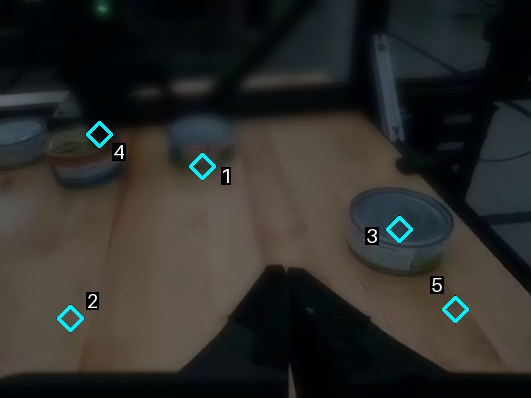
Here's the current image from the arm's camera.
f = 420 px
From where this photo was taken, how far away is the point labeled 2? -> roughly 30.6 centimetres
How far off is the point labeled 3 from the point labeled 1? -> roughly 24.4 centimetres
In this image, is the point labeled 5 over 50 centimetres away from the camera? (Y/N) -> N
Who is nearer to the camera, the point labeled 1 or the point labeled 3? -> the point labeled 3
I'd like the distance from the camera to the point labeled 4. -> roughly 45.2 centimetres
